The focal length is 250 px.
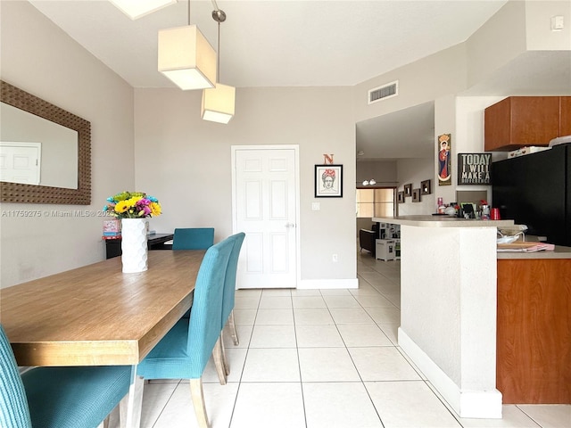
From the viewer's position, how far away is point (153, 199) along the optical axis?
65.3 inches

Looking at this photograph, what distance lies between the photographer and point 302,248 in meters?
3.56

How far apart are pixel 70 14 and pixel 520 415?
4349 mm

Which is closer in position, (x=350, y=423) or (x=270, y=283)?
(x=350, y=423)

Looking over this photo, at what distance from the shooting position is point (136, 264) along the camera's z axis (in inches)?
63.4

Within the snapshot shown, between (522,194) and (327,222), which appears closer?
(522,194)

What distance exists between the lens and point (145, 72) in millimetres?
3105

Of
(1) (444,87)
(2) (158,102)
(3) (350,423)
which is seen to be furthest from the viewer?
(2) (158,102)

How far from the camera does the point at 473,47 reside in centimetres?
245

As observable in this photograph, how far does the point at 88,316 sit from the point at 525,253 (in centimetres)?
215

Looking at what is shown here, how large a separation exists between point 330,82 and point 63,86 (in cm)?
298

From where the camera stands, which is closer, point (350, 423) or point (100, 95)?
point (350, 423)

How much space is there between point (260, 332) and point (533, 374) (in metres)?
1.88

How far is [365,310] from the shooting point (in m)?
2.78

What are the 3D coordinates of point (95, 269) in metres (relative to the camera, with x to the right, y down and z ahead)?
(-1.30, 0.38, 1.69)

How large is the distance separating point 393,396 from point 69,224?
3.10 meters

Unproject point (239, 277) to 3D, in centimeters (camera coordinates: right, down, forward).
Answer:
(-67, 92, 358)

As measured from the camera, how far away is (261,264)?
358 centimetres

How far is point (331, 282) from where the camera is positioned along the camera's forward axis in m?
3.56

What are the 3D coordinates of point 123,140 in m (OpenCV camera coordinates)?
(-2.15, -0.98, 3.27)

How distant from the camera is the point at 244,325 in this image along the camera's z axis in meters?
2.46

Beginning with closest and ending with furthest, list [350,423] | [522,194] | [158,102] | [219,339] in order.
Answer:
[350,423] < [219,339] < [522,194] < [158,102]

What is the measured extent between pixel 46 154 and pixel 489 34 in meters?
4.10
